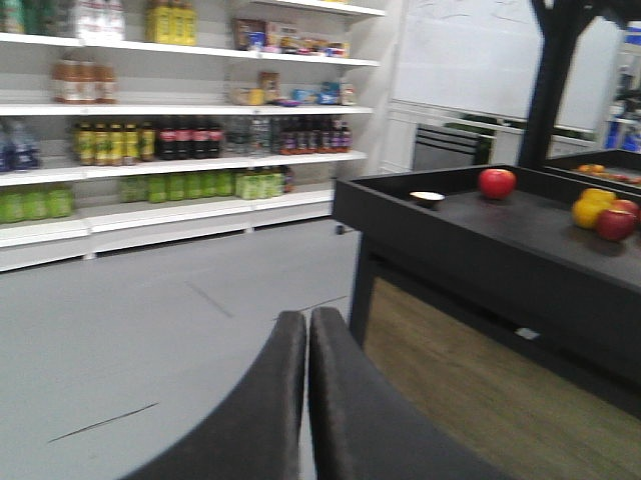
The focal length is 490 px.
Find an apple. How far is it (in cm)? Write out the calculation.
Pixel: (497, 182)
Endpoints: (496, 168), (496, 199)
Size in the image = 199 − 168 = 31 px
Real size ≈ 8.8 cm
Depth = focal length × real size / size in the image = 490 × 8.8 / 31 = 139.1 cm
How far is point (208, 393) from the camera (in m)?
1.59
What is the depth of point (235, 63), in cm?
308.9
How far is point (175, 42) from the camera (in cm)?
258.1
